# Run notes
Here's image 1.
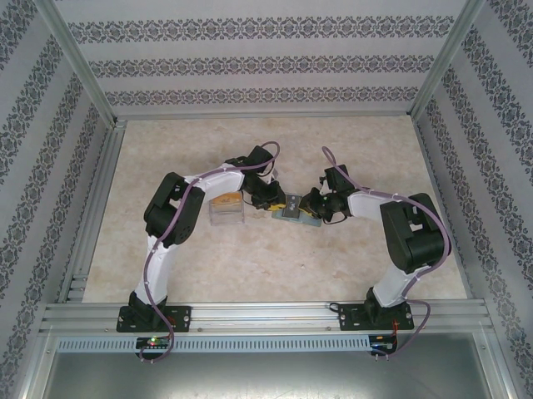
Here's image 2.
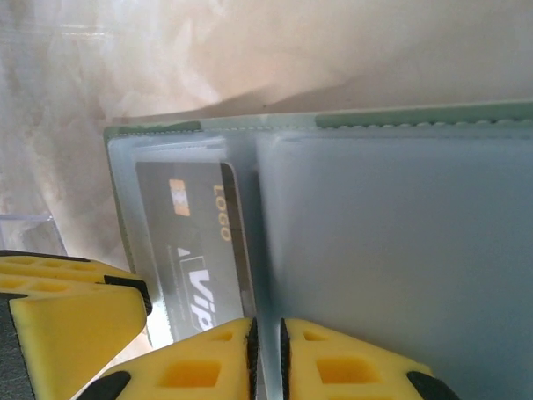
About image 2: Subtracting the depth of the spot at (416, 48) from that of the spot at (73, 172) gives 0.12 m.
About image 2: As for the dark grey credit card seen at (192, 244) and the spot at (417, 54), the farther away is the dark grey credit card seen at (192, 244).
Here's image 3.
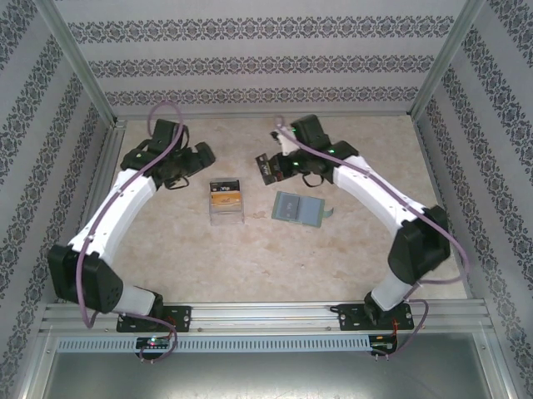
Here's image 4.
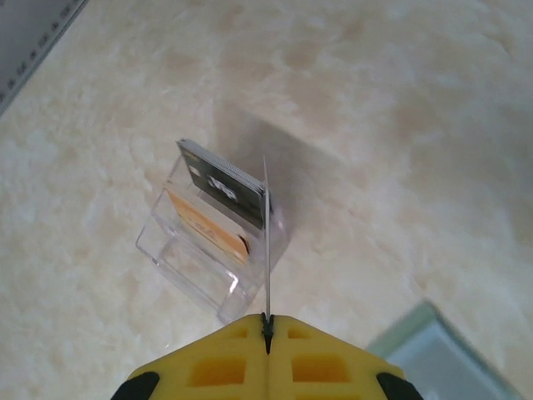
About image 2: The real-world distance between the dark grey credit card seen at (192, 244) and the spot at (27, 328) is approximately 0.05 m.
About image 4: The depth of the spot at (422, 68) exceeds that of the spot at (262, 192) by 0.07 m.
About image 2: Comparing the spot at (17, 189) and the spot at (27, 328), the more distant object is the spot at (17, 189).
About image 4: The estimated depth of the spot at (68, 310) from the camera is 0.36 m.
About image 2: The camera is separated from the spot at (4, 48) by 0.20 m.
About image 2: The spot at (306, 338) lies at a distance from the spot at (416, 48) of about 0.06 m.
